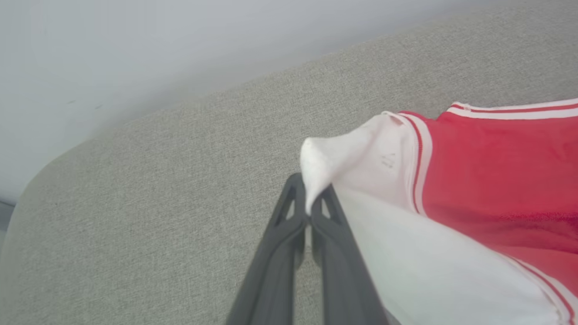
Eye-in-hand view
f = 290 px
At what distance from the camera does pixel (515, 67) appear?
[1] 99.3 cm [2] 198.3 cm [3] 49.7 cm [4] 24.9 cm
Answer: [4]
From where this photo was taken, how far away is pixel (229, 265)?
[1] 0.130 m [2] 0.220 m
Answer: [2]
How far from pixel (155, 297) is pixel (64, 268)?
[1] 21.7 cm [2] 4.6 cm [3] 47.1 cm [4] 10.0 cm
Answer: [4]
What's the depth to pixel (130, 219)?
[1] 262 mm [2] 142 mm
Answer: [1]
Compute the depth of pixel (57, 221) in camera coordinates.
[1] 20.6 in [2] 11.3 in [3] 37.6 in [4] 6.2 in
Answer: [2]
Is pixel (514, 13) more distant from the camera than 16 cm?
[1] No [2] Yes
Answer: [2]
